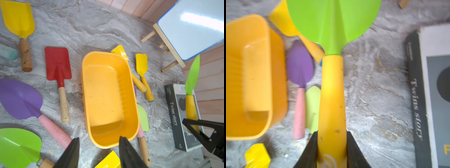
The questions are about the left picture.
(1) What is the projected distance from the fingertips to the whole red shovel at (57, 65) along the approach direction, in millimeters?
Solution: 214 mm
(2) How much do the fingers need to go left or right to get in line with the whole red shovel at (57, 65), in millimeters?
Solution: 121 mm left
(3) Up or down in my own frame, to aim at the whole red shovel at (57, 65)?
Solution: up
